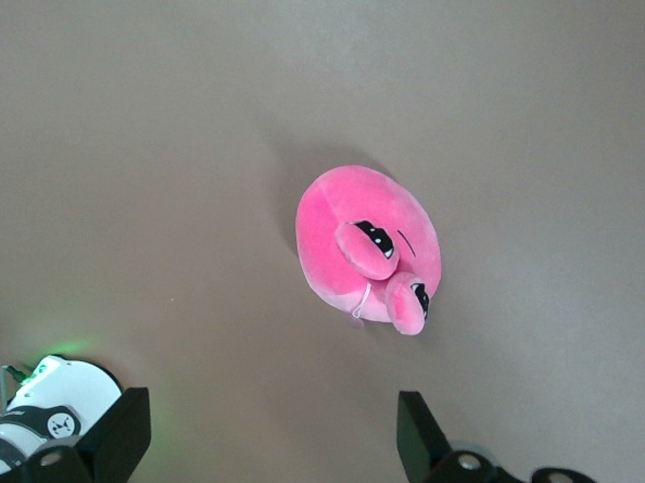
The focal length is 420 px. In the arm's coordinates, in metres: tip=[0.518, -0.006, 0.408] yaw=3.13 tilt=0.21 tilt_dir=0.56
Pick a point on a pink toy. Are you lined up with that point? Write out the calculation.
Pink toy: pixel (368, 252)
Spot straight below the gripper: (337, 266)
Error right in the picture ≈ 0.032 m
Error up in the picture ≈ 0.024 m
Picture right, in the arm's axes = (cos(yaw), sin(yaw)) = (cos(3.13), sin(3.13)) = (-1.000, 0.012)
Picture up, in the arm's axes = (-sin(yaw), cos(yaw)) = (-0.012, -1.000)
Move = error right × picture right + error up × picture up = 0.032 × (-1.000, 0.012) + 0.024 × (-0.012, -1.000) = (-0.032, -0.024) m
Goal = tip + move = (0.518, -0.006) + (-0.032, -0.024) = (0.486, -0.030) m
Distance to move = √((-0.032)² + (-0.024)²) = 0.040 m
Lined up (within 0.02 m)? 0.040 ≥ 0.02, so no
